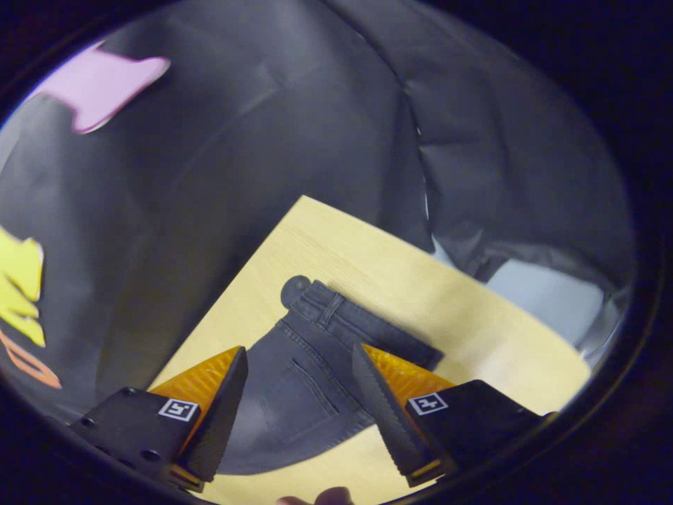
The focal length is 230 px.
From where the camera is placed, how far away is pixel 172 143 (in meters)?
0.223

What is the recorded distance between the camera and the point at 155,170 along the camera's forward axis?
22.5 centimetres

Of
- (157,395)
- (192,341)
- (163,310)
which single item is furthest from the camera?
(192,341)

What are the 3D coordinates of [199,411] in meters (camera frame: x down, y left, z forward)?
(0.071, 0.049, 0.053)

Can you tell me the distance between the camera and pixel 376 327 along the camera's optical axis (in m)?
0.212

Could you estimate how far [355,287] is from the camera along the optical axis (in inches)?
10.84

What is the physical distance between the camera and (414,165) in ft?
2.007

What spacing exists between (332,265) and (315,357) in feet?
0.464

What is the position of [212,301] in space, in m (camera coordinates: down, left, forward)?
(0.120, 0.258, 0.412)

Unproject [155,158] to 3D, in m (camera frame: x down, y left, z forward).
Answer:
(-0.161, 0.249, 0.215)

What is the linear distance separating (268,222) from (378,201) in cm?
27.1

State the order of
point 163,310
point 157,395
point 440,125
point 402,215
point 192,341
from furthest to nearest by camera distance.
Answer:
1. point 402,215
2. point 440,125
3. point 192,341
4. point 163,310
5. point 157,395

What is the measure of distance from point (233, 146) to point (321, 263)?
0.257m

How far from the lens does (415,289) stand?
0.237 meters

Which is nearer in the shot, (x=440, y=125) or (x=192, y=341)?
(x=192, y=341)

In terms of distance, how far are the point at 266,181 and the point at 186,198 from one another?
0.484 ft

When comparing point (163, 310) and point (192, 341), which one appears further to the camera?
point (192, 341)

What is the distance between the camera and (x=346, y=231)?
0.332 meters

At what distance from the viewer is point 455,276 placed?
221 mm

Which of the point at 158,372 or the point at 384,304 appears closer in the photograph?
the point at 384,304

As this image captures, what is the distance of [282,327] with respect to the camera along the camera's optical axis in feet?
0.908

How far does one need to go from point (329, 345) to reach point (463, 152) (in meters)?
0.659

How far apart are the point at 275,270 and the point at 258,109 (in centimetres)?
31.9
